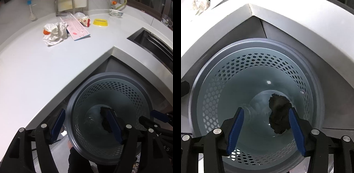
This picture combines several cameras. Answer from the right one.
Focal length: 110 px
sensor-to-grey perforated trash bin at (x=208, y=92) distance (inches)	9
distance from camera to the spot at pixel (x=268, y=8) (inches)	6
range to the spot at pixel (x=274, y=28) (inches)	8
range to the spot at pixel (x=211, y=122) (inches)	9
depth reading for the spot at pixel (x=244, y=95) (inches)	15
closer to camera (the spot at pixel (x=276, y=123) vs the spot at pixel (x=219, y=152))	spot at pixel (x=219, y=152)
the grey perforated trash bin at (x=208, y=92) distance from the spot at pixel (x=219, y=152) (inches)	8
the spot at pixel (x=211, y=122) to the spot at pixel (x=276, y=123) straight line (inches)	9
